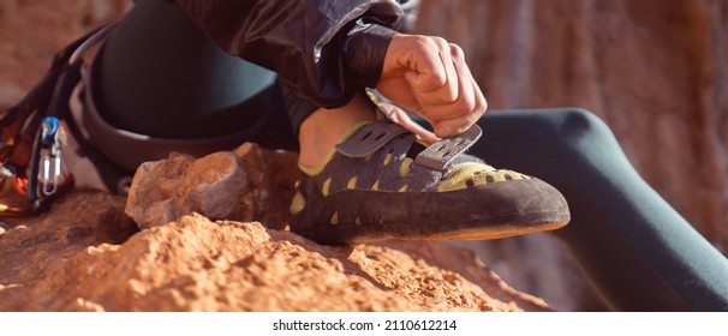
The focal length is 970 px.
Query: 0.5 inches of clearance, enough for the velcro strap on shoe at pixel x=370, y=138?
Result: no
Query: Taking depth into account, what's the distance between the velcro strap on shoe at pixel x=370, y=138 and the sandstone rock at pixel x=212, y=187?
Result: approx 6.3 inches
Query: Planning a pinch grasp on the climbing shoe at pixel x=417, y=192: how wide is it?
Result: Approximately 3.4 inches.
